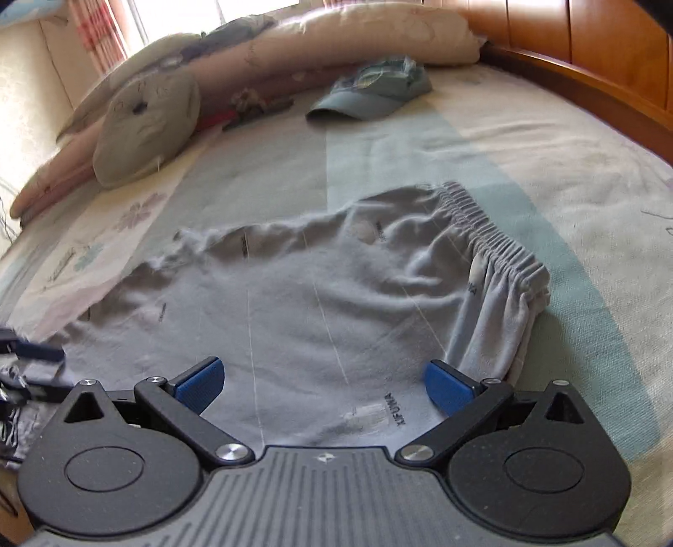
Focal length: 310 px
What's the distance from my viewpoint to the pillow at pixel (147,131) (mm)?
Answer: The depth is 533 mm.
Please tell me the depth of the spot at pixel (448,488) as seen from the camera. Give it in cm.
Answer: The spot at pixel (448,488) sits about 4.7 cm away.
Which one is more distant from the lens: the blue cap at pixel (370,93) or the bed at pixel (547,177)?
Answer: The blue cap is the farther one.
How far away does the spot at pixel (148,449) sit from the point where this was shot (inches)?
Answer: Looks like 2.0 in.
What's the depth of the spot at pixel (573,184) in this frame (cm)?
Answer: Its depth is about 21.3 cm.
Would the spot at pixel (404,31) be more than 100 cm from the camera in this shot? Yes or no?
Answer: no
